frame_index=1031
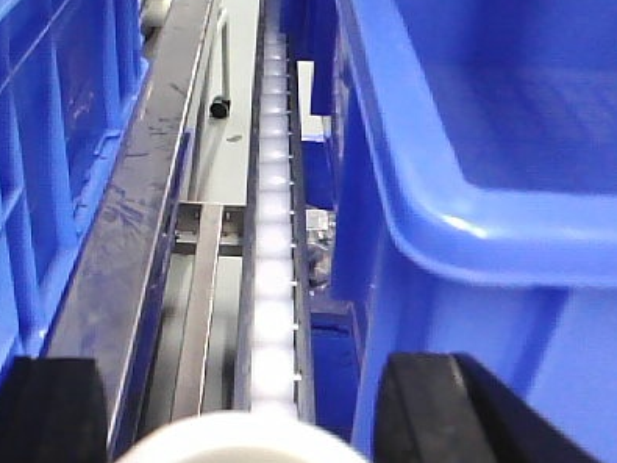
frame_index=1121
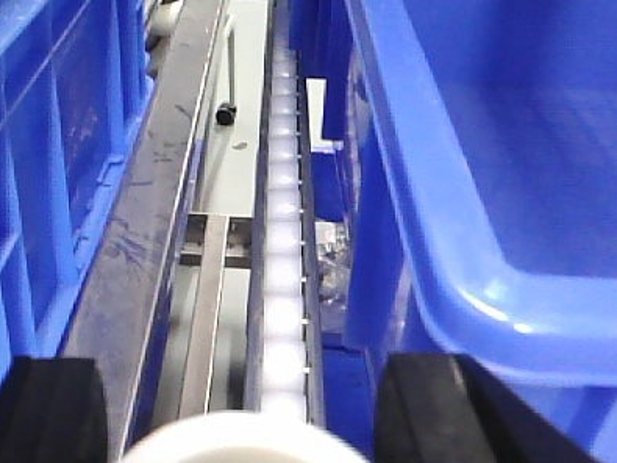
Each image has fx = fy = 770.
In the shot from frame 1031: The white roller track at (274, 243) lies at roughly 46 cm from the camera.
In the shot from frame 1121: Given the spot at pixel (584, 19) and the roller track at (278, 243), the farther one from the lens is the spot at pixel (584, 19).
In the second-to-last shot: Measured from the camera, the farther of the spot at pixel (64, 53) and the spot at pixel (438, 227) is the spot at pixel (64, 53).
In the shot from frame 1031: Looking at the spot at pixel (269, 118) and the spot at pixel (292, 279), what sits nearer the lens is the spot at pixel (292, 279).
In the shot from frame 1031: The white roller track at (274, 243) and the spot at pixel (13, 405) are 37 cm apart.
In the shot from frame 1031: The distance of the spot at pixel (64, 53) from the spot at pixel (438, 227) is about 25 cm.
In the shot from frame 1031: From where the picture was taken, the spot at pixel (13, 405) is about 9 cm away.
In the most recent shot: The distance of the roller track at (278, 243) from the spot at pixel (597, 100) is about 28 cm.
